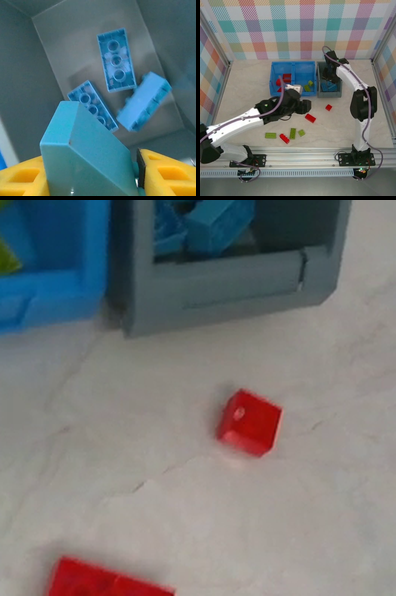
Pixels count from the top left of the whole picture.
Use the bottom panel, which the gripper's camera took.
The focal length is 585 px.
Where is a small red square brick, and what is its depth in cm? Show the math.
Location: (246, 421)
Endpoints: (221, 410), (276, 435)
Apparent size = √((276 − 221)² + (435 − 410)²) = 60 px
Physical size ≈ 3.9 cm
Distance from the camera = focal length × physical size / apparent size = 585 × 3.9 / 60 = 38.0 cm
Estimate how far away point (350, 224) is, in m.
0.496
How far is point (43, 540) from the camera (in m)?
0.315
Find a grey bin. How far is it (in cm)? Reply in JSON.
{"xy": [215, 291], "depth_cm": 34.8}
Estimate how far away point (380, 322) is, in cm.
47.2
